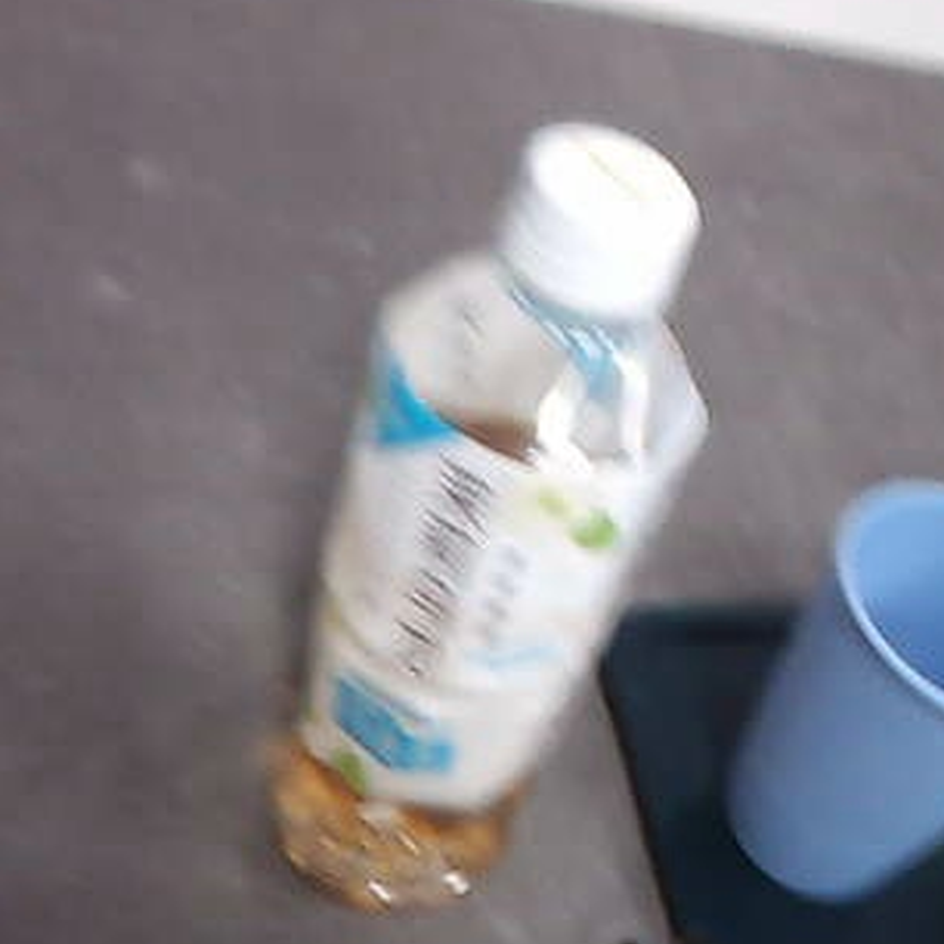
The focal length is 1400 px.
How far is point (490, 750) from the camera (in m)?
0.318
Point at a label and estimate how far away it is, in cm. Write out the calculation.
Position in the image: (475, 567)
Edges: (327, 560), (596, 644)
Size in pixels = √((596 - 327)² + (644 - 560)²) = 282 px
True size ≈ 5.9 cm
Distance = focal length · true size / size in pixels = 1400 · 5.9 / 282 = 29.3 cm
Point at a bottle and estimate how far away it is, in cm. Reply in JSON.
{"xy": [530, 428], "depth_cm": 25.2}
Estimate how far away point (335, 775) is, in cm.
33.4
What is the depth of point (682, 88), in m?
0.690
